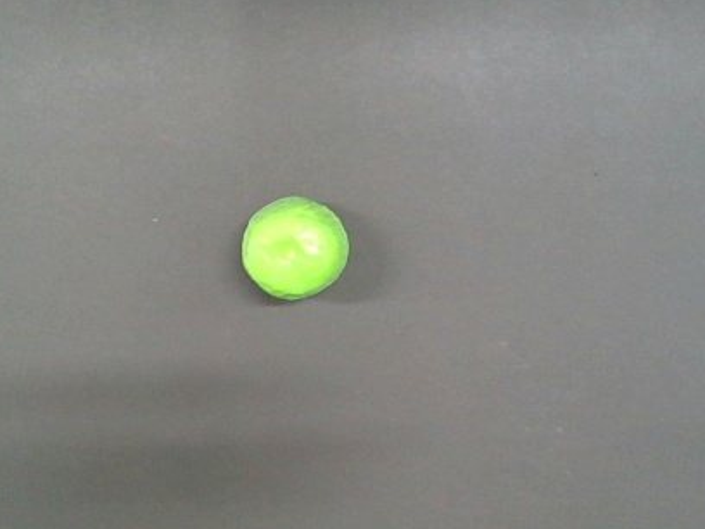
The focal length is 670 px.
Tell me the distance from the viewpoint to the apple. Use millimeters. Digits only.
453
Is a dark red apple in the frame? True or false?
False.
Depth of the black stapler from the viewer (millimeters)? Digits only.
Not in frame.
